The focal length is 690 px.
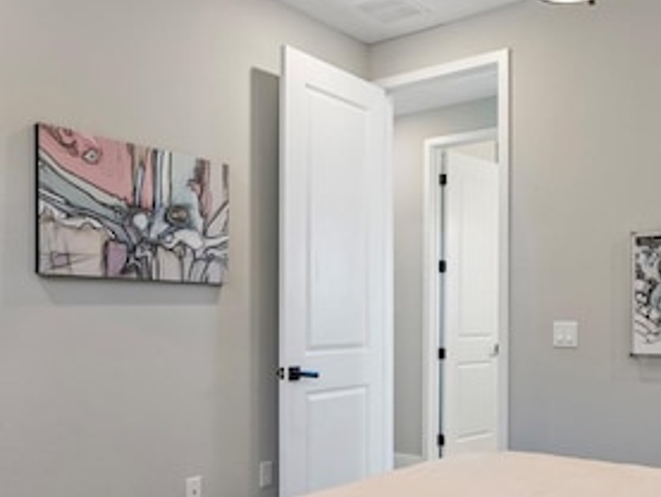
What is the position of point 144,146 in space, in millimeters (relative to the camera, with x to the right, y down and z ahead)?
(-702, -383, 2918)

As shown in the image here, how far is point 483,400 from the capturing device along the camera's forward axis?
16.2 ft

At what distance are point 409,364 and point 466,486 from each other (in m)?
3.17

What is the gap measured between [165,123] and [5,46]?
609 millimetres

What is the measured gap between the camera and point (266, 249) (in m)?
3.35

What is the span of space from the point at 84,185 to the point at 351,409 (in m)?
1.59

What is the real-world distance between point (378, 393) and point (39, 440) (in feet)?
5.38

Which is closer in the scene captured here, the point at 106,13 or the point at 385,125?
the point at 106,13

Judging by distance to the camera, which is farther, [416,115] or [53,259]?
[416,115]

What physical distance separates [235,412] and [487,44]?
83.8 inches

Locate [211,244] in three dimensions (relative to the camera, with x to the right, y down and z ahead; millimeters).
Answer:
(-482, -1, 3069)

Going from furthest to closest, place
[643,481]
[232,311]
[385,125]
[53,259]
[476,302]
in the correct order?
[476,302], [385,125], [232,311], [53,259], [643,481]

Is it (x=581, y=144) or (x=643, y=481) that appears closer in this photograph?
(x=643, y=481)

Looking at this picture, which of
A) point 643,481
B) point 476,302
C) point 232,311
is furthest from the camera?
point 476,302

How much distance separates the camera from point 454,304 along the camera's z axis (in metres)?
4.83

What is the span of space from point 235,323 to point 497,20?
1.91 meters

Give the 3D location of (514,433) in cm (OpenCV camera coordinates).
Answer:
(87, 87, 306)

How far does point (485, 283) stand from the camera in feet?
16.5

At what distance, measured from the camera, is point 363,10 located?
3555 mm

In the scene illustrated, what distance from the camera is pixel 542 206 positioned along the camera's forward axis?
311 cm

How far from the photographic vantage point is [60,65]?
275cm

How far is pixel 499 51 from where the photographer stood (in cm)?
334

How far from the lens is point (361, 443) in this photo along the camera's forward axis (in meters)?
3.46
